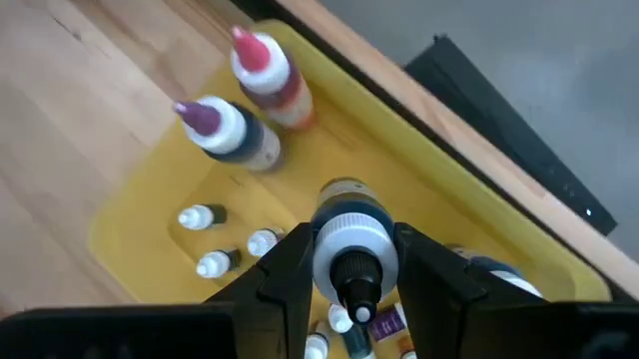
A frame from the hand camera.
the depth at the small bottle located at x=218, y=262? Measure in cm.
22 cm
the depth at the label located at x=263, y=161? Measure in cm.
22 cm
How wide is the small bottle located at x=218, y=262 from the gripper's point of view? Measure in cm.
2 cm
